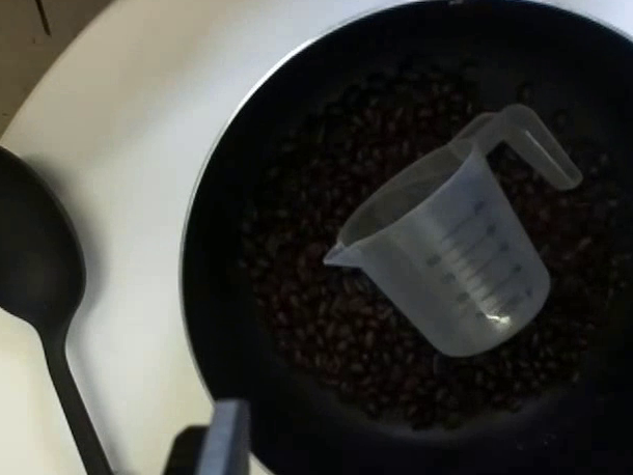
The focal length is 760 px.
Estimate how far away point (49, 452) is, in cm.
48.5
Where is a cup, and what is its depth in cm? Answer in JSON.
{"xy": [461, 266], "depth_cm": 35.7}
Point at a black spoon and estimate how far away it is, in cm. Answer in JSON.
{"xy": [9, 227], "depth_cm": 40.8}
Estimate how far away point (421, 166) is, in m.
0.401
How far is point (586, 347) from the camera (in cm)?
40.8
